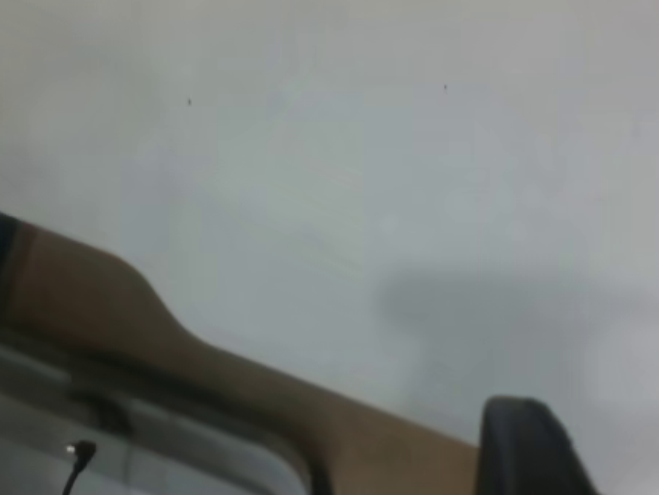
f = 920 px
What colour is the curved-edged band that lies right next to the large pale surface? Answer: Brown
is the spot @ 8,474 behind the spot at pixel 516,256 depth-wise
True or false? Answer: true
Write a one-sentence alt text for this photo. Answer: A blurry close view of a pale surface bordered by a curved brown edge, with a grey area and a dark gripper part along the bottom.
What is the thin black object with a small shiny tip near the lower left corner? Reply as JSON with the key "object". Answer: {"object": "cable or wire"}
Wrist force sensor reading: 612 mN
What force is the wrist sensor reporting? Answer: The wrist sensor is reporting a force of 612 mN.
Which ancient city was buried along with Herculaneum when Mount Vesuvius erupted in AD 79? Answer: Pompeii was buried along with Herculaneum in the eruption.
